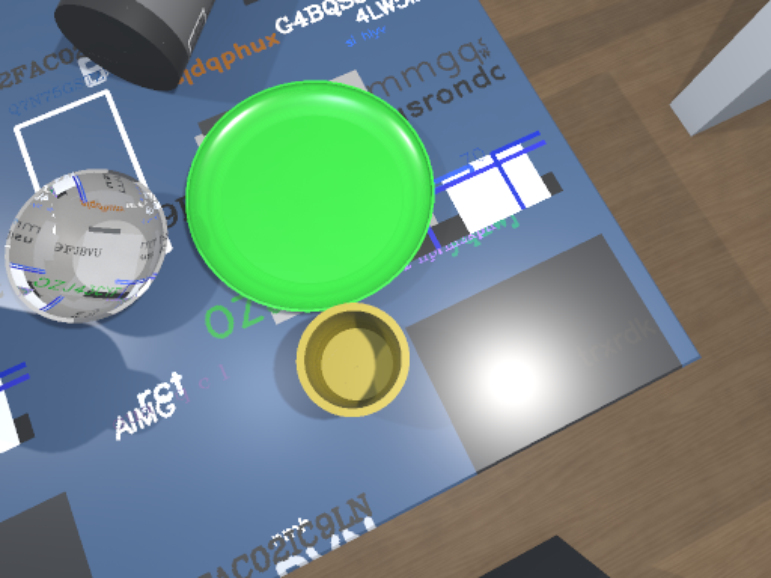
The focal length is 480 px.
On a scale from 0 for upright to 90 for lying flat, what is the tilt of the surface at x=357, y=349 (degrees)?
90 degrees
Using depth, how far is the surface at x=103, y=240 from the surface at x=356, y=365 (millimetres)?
168mm
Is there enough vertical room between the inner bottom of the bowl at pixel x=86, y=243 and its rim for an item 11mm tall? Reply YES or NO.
YES
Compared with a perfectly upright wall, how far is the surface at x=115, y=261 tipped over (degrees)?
90 degrees
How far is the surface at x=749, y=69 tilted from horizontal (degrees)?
90 degrees
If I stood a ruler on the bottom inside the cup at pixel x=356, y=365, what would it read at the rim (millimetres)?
35mm
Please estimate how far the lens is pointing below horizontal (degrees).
77 degrees
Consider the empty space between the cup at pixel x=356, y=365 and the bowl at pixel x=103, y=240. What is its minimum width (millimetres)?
89mm
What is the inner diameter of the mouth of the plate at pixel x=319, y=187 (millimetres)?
144mm
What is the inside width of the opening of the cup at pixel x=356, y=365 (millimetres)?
47mm
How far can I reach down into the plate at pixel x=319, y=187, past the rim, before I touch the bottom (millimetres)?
9mm
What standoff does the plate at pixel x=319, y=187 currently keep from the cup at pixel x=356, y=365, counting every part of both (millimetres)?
7mm
